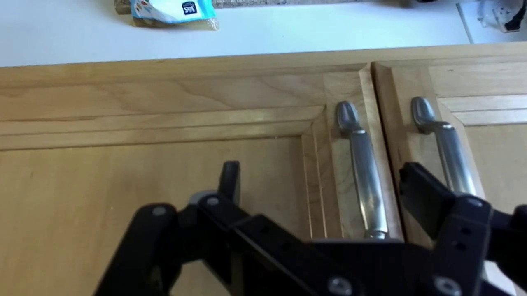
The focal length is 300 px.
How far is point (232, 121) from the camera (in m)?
0.22
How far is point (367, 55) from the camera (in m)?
0.25
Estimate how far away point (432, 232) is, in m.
0.13
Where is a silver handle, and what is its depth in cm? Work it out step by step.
Position in the image: (363, 158)
Edge pixels: (353, 172), (377, 166)
Apparent size = sqrt((377 - 353)**2 + (172 - 166)**2) = 25 px
Physical size ~ 1.4 cm
Depth = focal length * physical size / apparent size = 300 * 1.4 / 25 = 16.8 cm
